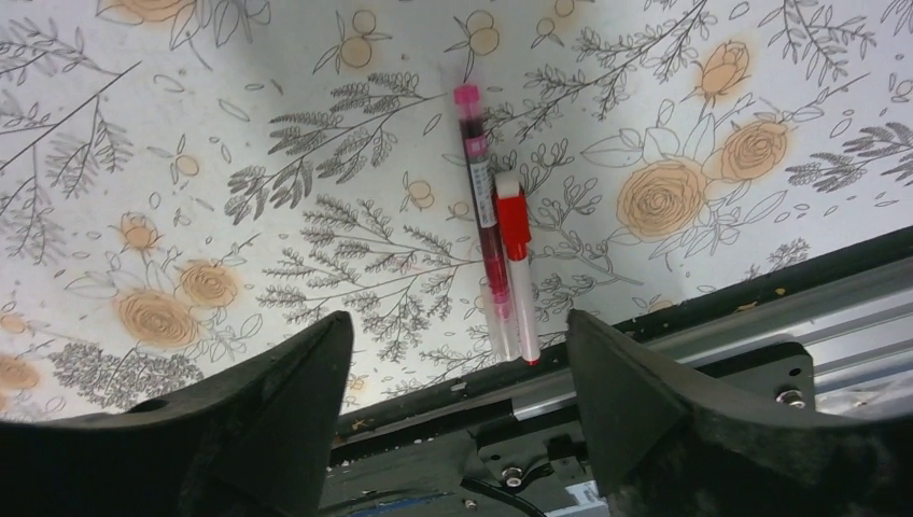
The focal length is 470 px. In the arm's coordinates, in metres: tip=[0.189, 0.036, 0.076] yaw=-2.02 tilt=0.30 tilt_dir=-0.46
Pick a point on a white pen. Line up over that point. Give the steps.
White pen: at (511, 199)
Spot straight below the gripper: (459, 214)
Gap right in the image ≈ 0.021 m
Gap up in the image ≈ 0.014 m
Image right, in the arm's axes = (cos(yaw), sin(yaw)) = (cos(-2.02), sin(-2.02)) = (-0.434, -0.901)
Image up, in the arm's axes = (-sin(yaw), cos(yaw)) = (0.901, -0.434)
Move = gap right * image right + gap up * image up = 0.021 * (-0.434, -0.901) + 0.014 * (0.901, -0.434) = (0.003, -0.025) m
Target = tip + move = (0.189, 0.036) + (0.003, -0.025) = (0.192, 0.011) m
Distance to move = sqrt(0.003^2 + (-0.025)^2) = 0.025 m
Lined up already (within 0.02 m)? 0.025 >= 0.02, so no
